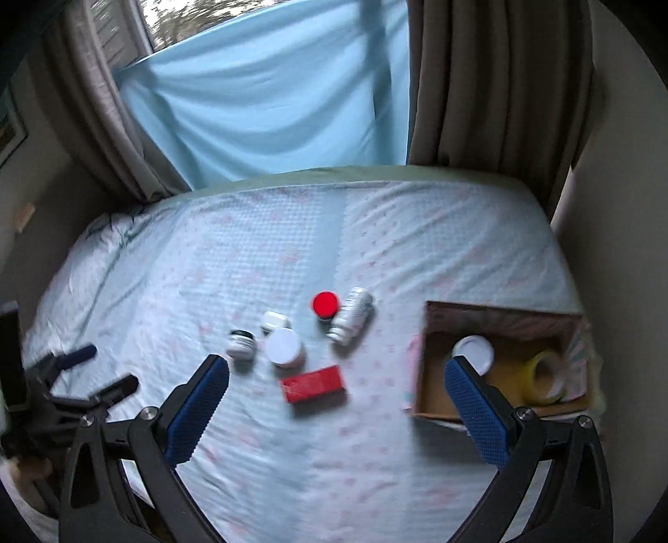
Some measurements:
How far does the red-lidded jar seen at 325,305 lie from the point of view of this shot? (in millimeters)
474 mm
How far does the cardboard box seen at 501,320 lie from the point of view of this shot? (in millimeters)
352 mm
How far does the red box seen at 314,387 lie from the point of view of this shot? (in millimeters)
395 mm
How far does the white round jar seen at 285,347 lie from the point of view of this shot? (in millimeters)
440 mm
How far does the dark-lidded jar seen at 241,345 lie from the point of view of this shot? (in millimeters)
450 mm
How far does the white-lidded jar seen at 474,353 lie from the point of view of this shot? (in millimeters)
350 mm
